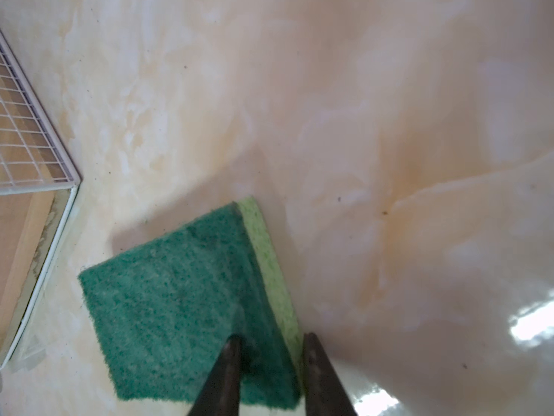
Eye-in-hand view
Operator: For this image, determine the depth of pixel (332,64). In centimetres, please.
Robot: 8.2 cm.
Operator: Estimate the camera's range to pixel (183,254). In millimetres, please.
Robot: Pixel (183,254) sits about 100 mm away.
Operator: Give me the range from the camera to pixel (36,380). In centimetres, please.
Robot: 25.6 cm or so.
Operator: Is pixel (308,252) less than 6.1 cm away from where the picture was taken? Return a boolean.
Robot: false
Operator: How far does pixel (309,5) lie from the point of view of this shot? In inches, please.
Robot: About 3.3 in.
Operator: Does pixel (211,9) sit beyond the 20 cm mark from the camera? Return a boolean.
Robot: false
